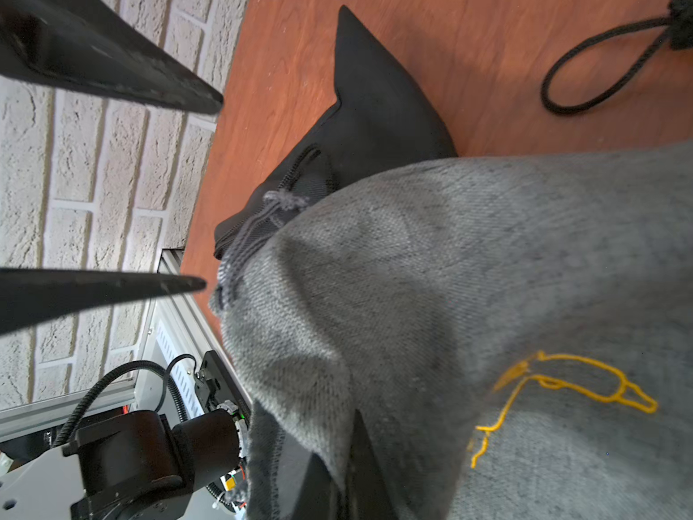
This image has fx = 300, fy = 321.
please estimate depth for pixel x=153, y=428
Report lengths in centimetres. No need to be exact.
~27 cm.
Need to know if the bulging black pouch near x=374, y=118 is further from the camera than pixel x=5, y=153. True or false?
False.
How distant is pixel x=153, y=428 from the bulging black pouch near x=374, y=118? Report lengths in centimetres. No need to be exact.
~31 cm.
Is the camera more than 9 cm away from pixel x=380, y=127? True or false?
True.
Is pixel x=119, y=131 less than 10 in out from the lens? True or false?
False.
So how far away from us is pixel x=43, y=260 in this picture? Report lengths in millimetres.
~417 mm.
